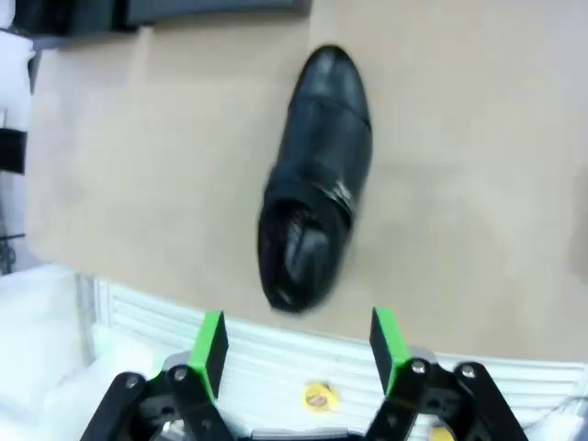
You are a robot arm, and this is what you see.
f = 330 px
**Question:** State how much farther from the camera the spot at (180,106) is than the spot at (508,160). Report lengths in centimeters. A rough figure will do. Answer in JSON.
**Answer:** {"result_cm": 8}

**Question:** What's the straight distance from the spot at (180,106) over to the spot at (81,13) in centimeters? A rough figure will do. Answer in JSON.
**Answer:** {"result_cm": 22}

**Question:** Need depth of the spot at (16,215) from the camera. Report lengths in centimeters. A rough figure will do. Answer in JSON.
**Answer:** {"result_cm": 185}

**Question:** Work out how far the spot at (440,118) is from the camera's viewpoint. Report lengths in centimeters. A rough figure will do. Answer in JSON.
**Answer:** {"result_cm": 32}

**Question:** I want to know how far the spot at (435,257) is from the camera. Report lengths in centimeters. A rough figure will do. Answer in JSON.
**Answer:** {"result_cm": 34}

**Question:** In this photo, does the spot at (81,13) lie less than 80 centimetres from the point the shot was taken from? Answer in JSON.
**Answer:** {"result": true}

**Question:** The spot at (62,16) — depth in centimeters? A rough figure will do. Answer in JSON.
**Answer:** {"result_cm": 32}

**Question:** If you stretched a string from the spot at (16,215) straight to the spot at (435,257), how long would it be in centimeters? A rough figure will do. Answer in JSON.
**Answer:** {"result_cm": 268}

